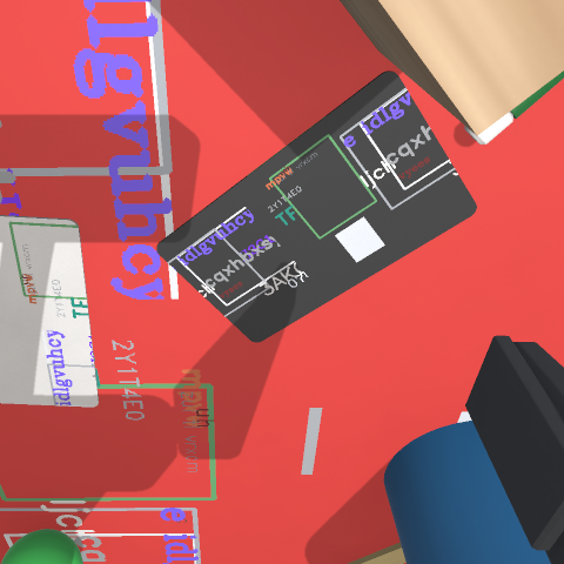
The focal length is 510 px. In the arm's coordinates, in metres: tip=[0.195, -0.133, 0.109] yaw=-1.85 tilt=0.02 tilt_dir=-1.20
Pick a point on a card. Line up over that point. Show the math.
Card: pixel (322, 213)
Where the gripper would land: (227, 170)
Gap right in the image: about 0.029 m
Gap up in the image: about -0.014 m
Image right, in the arm's axes = (cos(yaw), sin(yaw)) = (cos(-1.85), sin(-1.85)) = (-0.276, -0.961)
Image up, in the arm's axes = (-sin(yaw), cos(yaw)) = (0.961, -0.276)
Move = gap right * image right + gap up * image up = 0.029 * (-0.276, -0.961) + (-0.014) * (0.961, -0.276) = (-0.021, -0.024) m
New position = tip + move = (0.195, -0.133) + (-0.021, -0.024) = (0.174, -0.157) m
Distance to move = sqrt((-0.021)^2 + (-0.024)^2) = 0.032 m
Lined up already (within 0.02 m)? 0.032 >= 0.02, so no
